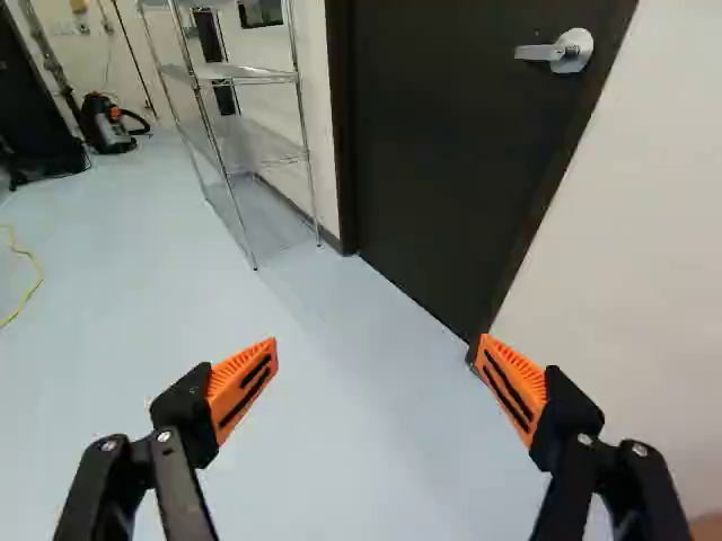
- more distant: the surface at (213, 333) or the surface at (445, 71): surface at (213, 333)
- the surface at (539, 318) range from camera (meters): 0.798
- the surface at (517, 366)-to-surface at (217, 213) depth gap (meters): 1.841
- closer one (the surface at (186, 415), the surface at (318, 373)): surface at (186, 415)
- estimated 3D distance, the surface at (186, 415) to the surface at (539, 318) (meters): 0.901
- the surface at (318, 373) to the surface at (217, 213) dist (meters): 1.586
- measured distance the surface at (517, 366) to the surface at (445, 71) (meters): 0.880
